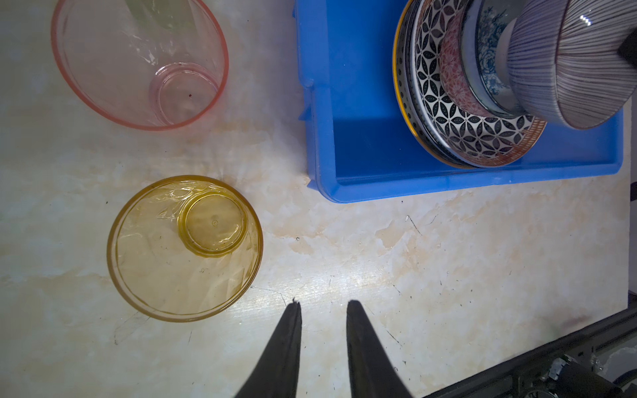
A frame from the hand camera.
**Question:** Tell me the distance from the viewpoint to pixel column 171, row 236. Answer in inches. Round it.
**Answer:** roughly 8 inches

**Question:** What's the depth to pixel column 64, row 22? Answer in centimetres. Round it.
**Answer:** roughly 11 centimetres

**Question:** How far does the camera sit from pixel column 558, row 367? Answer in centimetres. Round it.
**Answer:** roughly 36 centimetres

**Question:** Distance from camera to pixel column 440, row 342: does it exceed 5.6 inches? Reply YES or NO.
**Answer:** YES

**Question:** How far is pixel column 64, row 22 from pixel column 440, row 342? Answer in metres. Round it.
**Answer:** roughly 0.46 metres

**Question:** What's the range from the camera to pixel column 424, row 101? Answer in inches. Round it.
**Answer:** roughly 9 inches

